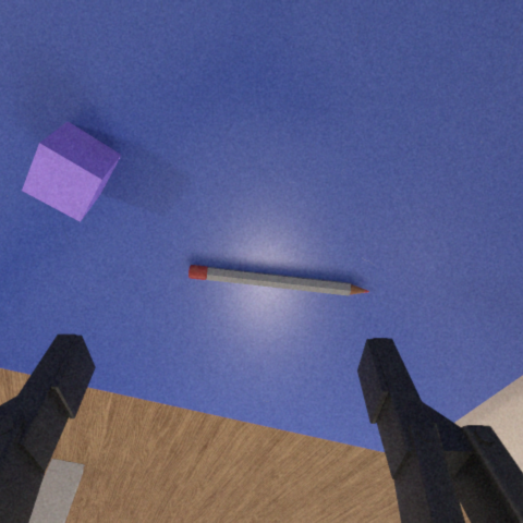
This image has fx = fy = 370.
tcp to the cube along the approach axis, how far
0.096 metres
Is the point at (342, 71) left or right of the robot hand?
Right
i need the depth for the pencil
0.265 metres
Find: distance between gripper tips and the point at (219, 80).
0.141 metres
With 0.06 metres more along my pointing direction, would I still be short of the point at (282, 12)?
Yes
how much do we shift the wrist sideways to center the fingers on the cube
Left: 0.086 metres
